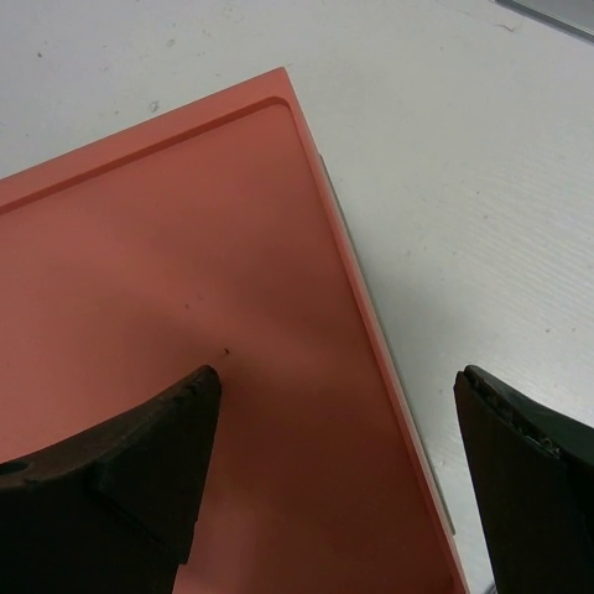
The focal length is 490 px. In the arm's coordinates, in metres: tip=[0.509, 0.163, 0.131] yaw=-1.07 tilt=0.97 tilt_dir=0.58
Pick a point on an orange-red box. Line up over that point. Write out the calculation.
Orange-red box: at (128, 285)
Where the gripper would land: (337, 376)
Offset right in the image ≈ -0.068 m
Offset up in the image ≈ 0.030 m
Image right, in the arm's axes = (cos(yaw), sin(yaw)) = (cos(-1.07), sin(-1.07)) = (0.480, -0.877)
Image up, in the arm's axes = (-sin(yaw), cos(yaw)) = (0.877, 0.480)
Move = offset right · image right + offset up · image up = -0.068 · (0.480, -0.877) + 0.030 · (0.877, 0.480) = (-0.006, 0.074) m
Goal = tip + move = (0.509, 0.163) + (-0.006, 0.074) = (0.503, 0.237) m
Distance to move = √((-0.006)² + 0.074²) = 0.074 m
Lined up already (within 0.02 m)? 0.074 ≥ 0.02, so no
